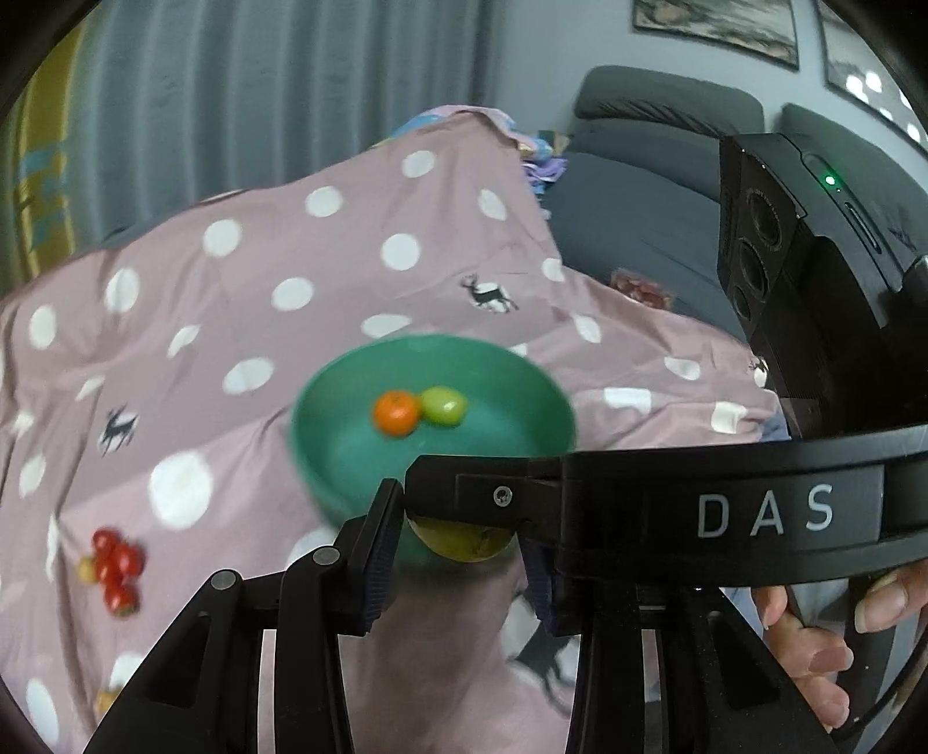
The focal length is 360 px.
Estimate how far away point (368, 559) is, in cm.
7.4
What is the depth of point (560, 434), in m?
0.260
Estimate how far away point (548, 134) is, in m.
0.877
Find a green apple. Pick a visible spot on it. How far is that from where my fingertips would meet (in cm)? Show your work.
Where the fingertips would meet: at (460, 489), depth ≈ 13.1 cm
Green apple: at (442, 404), depth ≈ 32.6 cm
Forward = object depth - fingertip depth = 32.6 - 13.1 = 19.5 cm
Right of the fingertips ≈ -1.6 cm
Down from the fingertips ≈ -2.7 cm
Straight-line distance = √(forward² + right² + down²) = √(19.5² + (-1.6)² + (-2.7)²) = 19.8 cm
